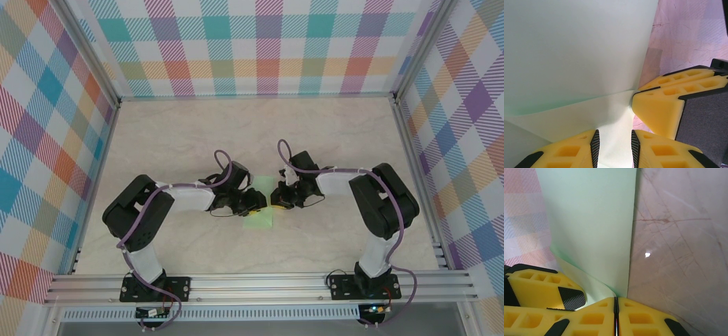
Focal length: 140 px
What is the current distance between the fingertips and the paper at (595, 220)? Answer: ~5.7 cm.
